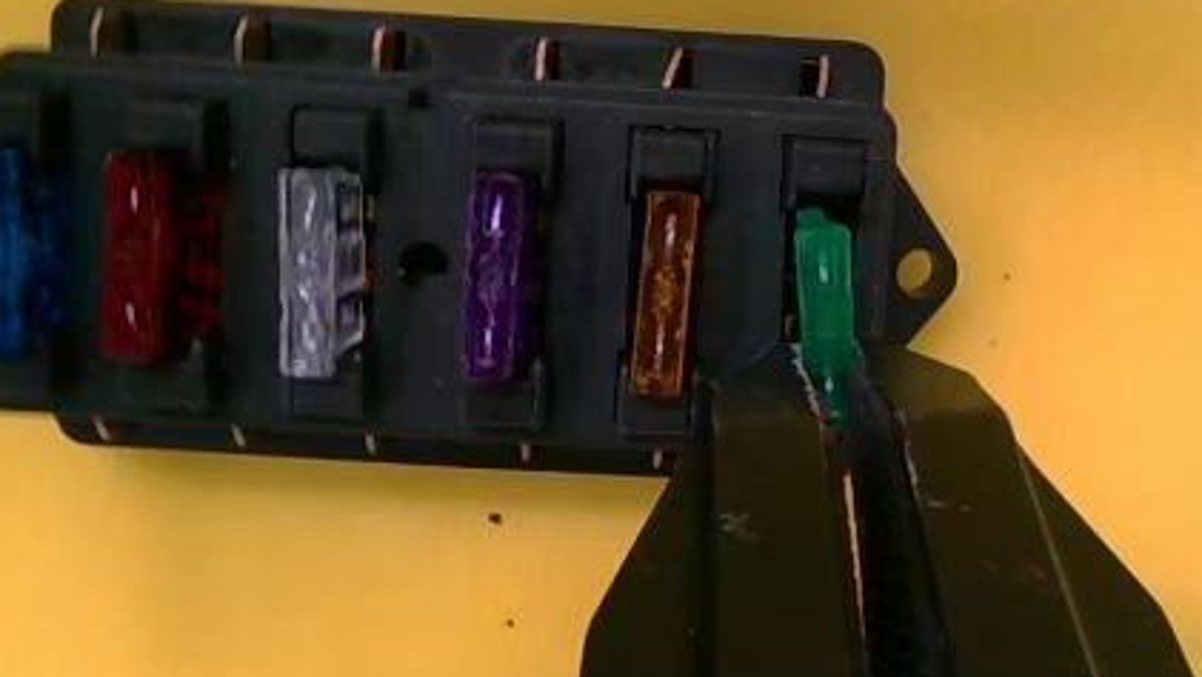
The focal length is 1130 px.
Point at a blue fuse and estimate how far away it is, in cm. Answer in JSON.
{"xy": [15, 212], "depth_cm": 11.3}
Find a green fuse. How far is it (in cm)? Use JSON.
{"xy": [826, 278], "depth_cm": 9.8}
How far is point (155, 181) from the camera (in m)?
0.113
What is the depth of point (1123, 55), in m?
0.131
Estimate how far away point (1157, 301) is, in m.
0.135
